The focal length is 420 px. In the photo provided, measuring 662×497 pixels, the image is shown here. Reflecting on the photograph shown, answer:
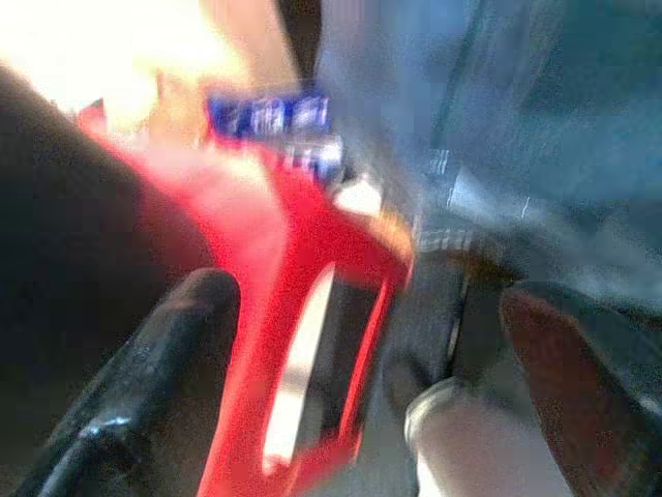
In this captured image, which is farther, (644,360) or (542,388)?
(542,388)

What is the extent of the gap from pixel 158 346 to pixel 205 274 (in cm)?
2.7

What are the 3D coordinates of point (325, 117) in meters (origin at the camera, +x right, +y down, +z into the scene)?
(-0.011, -0.208, 0.651)

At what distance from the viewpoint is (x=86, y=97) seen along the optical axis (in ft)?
2.549

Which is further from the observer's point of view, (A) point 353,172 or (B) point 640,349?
(A) point 353,172

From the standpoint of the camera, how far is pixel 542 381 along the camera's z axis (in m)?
0.085

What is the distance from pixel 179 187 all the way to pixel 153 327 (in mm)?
252

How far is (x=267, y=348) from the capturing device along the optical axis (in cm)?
30.2

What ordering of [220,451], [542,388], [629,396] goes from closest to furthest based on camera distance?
[629,396], [542,388], [220,451]

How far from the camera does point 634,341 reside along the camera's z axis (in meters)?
0.067

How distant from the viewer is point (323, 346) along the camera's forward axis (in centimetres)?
66.2

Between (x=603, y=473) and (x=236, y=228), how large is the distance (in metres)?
0.257

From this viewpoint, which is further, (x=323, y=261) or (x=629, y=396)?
(x=323, y=261)

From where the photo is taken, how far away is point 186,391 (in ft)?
0.213

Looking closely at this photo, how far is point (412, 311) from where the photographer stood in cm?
65.7

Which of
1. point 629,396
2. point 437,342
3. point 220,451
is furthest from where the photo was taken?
point 437,342

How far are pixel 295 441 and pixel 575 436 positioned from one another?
2.111 feet

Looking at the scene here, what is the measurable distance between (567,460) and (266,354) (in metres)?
0.247

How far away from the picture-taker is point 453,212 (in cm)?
44.8

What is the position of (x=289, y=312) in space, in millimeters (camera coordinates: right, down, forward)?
(-33, 46, 315)

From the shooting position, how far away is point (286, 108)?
2.199ft

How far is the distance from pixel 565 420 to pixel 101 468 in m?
0.077

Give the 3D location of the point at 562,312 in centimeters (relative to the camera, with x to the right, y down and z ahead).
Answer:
(4.3, 1.1, 7.8)
